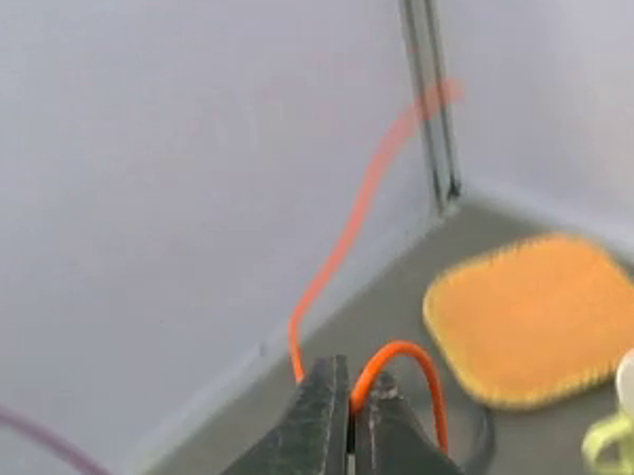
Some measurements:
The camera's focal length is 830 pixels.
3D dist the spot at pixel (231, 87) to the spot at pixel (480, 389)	36 centimetres
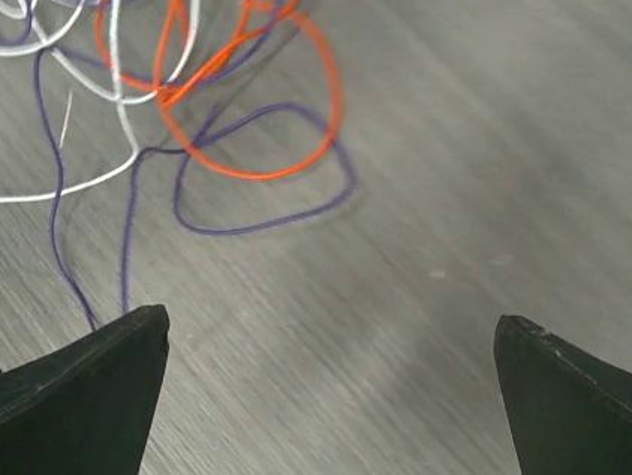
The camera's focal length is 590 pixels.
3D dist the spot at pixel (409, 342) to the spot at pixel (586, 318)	6 centimetres
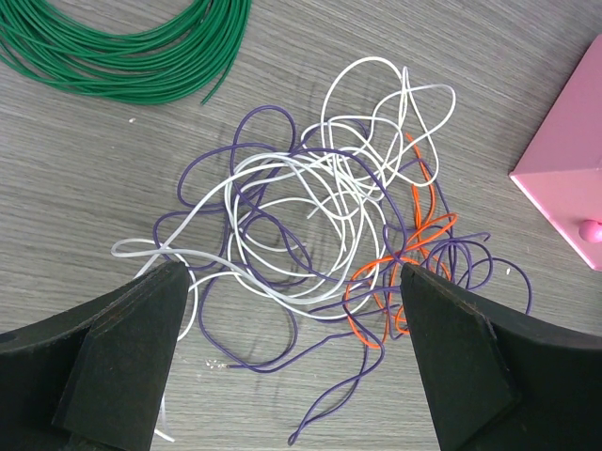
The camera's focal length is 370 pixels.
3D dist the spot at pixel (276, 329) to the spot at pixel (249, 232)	7 centimetres
